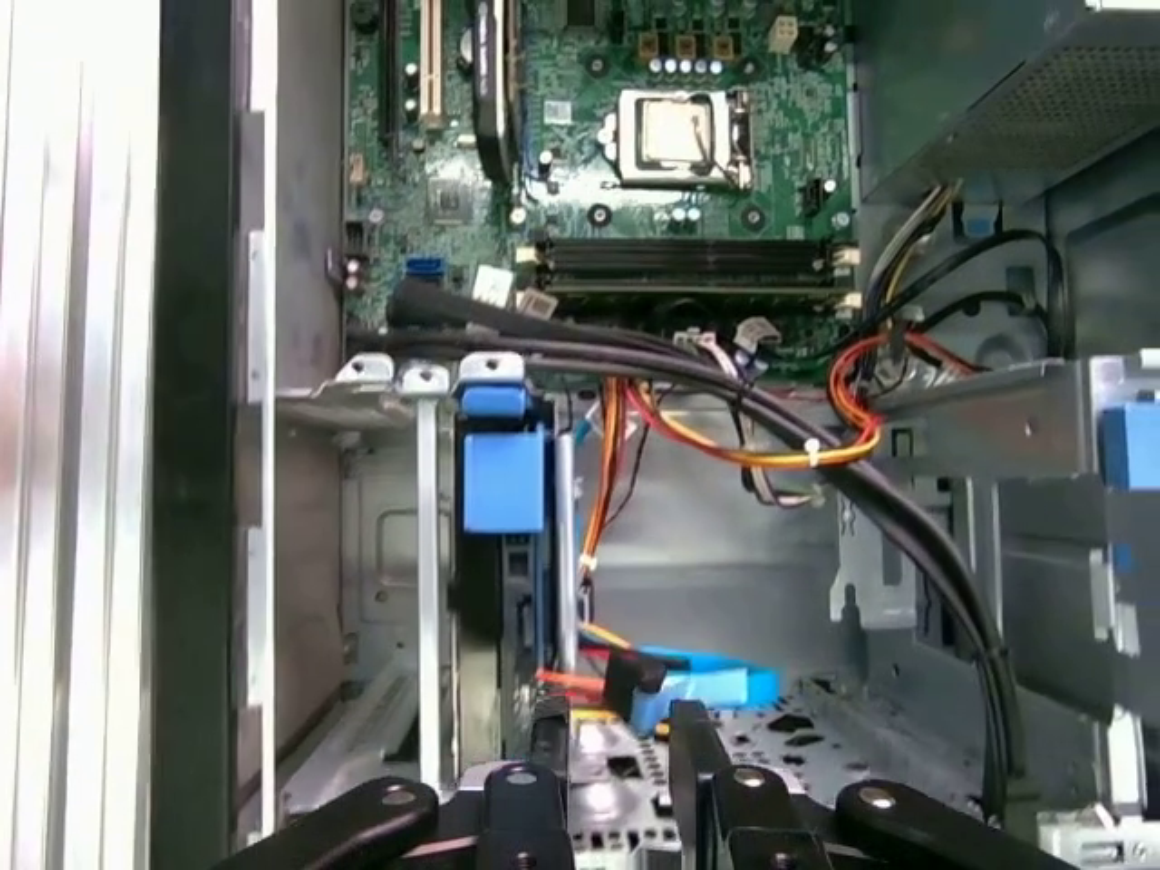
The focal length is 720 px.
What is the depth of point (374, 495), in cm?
34.3
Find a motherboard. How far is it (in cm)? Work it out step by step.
Location: (635, 162)
Edges: (347, 171), (850, 171)
Span in the image = 850 - 347 = 503 px
Real span ≈ 24.3 cm
Distance = focal length · real span / span in the image = 720 · 24.3 / 503 = 34.8 cm
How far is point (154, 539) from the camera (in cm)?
17.2
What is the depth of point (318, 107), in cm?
30.0
